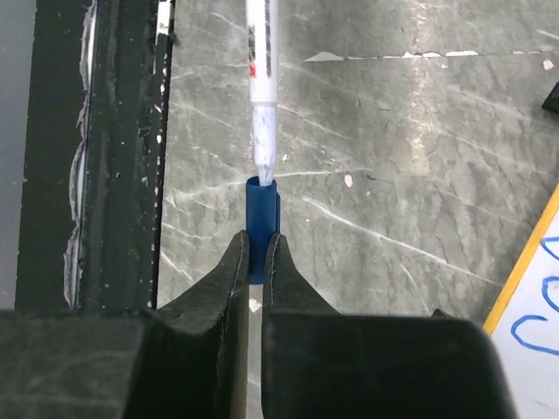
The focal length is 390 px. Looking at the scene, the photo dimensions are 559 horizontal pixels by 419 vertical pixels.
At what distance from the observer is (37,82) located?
30.2cm

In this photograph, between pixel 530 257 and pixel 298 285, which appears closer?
pixel 298 285

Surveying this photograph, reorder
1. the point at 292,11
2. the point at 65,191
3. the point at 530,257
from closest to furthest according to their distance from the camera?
the point at 530,257
the point at 292,11
the point at 65,191

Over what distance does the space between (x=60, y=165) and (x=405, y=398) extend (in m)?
0.324

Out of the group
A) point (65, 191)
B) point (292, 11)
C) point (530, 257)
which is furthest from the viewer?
point (65, 191)

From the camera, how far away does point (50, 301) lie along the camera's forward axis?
0.954 feet

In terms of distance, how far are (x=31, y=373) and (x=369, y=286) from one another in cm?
24.0

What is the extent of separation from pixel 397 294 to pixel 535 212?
0.324 feet

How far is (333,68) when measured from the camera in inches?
10.38

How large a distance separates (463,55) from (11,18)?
0.354 metres

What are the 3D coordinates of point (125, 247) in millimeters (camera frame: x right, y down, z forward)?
(-114, 28, 285)

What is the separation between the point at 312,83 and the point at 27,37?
0.240 metres

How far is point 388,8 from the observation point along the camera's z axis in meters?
0.258

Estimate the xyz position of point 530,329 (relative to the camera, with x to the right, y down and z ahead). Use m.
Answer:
(0.131, 0.063, 0.204)

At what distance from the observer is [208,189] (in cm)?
27.7

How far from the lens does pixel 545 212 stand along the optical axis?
215 millimetres

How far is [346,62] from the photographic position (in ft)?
0.860

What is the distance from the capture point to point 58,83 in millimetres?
298

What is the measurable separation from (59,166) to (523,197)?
32.8cm

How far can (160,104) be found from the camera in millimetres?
286

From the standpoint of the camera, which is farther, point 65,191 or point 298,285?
point 65,191

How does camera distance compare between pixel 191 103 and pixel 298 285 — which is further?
pixel 191 103

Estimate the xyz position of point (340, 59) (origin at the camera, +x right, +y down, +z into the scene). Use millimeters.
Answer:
(42, -104, 263)
